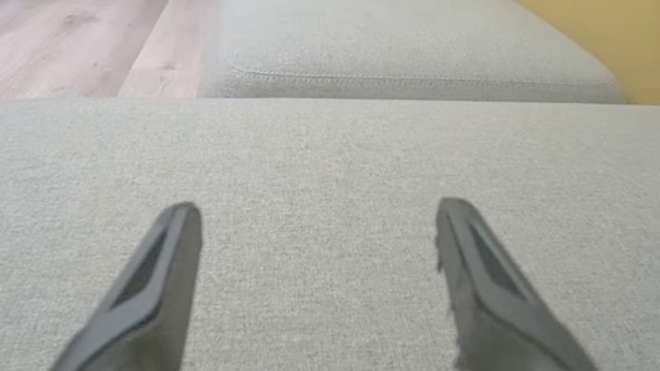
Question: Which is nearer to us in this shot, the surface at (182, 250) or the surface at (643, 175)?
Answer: the surface at (182, 250)

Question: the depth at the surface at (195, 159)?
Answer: 43.1 centimeters

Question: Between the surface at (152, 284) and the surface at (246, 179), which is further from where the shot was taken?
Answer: the surface at (246, 179)

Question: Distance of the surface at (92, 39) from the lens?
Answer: 185.8 centimeters

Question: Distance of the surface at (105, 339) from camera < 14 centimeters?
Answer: yep

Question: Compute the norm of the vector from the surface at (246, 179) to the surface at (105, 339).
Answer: 33.6 centimeters

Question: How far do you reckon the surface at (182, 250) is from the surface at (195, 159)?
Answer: 34.8 centimeters

